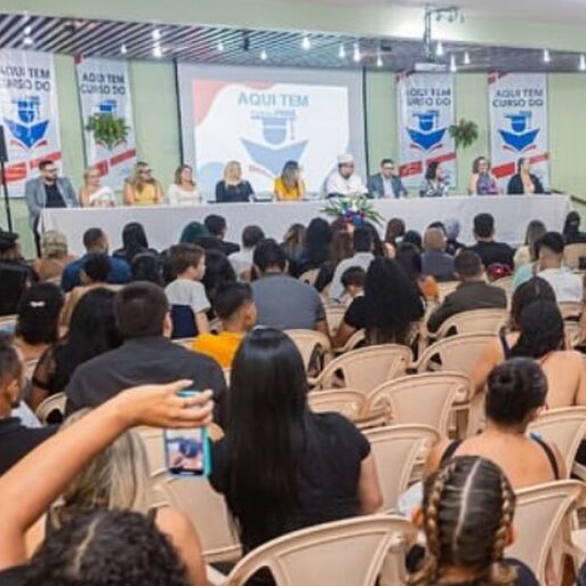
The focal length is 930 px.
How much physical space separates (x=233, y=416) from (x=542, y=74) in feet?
48.8

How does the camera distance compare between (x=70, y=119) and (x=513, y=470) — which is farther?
(x=70, y=119)

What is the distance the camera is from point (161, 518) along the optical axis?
79.2 inches

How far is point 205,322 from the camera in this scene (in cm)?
558

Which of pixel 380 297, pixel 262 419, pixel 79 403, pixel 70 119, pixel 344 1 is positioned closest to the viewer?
pixel 262 419

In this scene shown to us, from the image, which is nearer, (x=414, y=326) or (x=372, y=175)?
(x=414, y=326)

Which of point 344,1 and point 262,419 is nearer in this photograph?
point 262,419

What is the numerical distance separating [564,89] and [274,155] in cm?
580

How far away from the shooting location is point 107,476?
1779 millimetres

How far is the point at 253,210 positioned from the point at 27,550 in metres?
9.87

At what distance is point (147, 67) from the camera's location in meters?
13.1

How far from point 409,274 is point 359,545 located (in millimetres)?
3094

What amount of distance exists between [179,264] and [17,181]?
6.60 m

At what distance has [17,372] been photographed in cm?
272

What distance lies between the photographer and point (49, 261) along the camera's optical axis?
685 cm

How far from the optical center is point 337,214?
11.0 metres

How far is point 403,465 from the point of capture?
3349 mm

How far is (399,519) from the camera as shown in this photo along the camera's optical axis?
2405 millimetres

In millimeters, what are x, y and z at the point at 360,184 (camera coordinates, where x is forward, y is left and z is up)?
(13061, -938, 1506)

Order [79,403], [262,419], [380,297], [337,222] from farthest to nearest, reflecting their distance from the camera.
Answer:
1. [337,222]
2. [380,297]
3. [79,403]
4. [262,419]

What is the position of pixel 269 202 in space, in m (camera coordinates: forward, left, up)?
(11.75, 0.30, 1.13)

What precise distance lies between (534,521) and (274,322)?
3.17 m

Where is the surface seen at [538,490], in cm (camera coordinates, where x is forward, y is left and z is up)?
(256, -68, -55)
